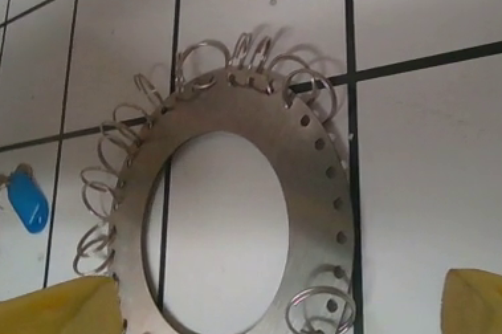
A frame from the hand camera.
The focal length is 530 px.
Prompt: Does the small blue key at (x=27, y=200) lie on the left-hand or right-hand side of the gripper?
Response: left

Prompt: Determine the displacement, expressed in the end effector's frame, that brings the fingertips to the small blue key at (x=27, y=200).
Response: 149 mm left, then 120 mm down, then 191 mm forward

